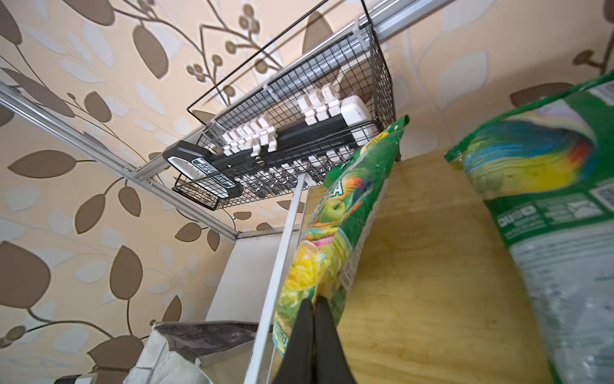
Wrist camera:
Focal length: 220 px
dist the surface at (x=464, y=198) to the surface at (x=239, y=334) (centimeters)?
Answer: 48.3 centimeters.
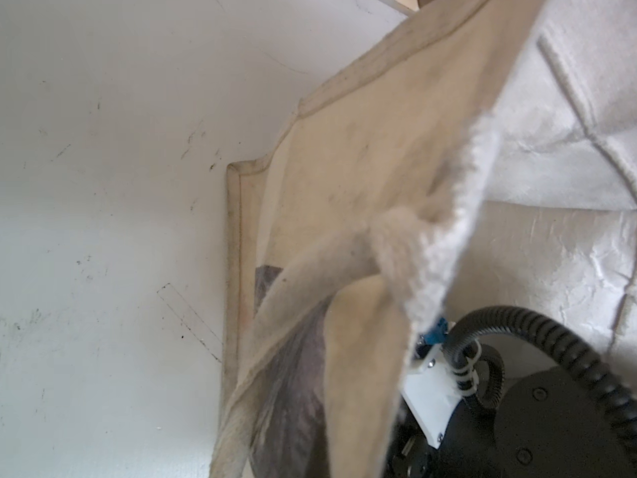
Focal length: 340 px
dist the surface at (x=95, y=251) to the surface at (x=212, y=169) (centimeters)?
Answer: 11.7 centimeters.
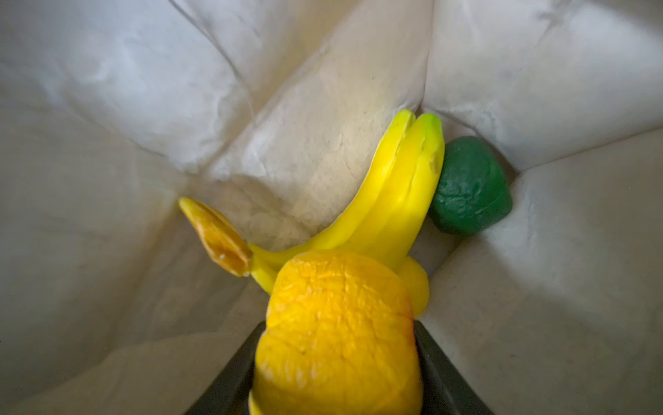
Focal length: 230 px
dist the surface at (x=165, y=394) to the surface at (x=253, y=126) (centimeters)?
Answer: 15.4 centimeters.
